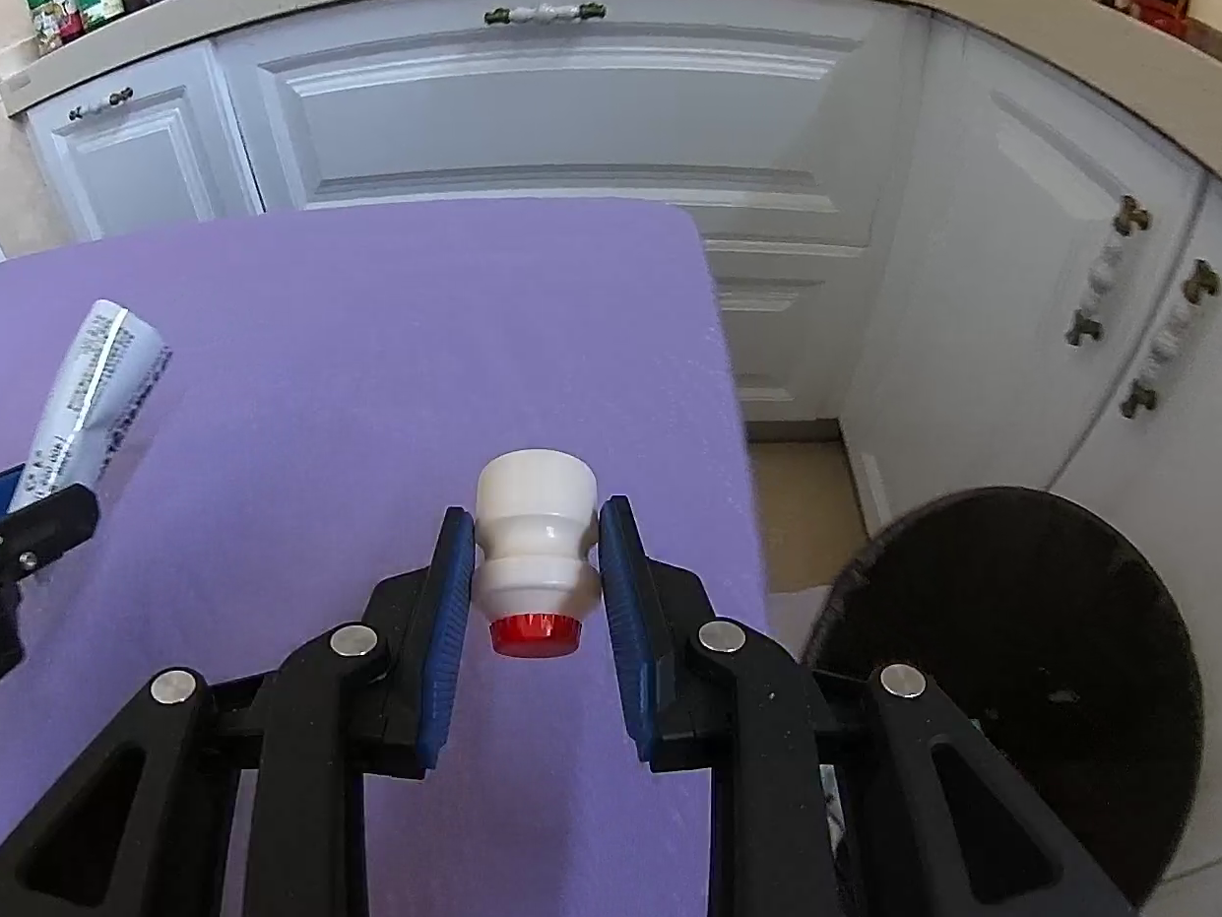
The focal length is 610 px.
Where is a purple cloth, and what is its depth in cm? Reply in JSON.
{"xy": [354, 364], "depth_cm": 25.5}
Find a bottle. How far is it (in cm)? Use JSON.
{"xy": [535, 586], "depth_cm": 10.7}
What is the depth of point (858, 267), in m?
0.682
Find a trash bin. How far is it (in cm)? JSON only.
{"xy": [1021, 556], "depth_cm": 24.7}
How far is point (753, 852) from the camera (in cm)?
4.1
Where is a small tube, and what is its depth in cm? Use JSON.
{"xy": [119, 356], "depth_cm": 15.7}
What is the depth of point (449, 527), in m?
0.110
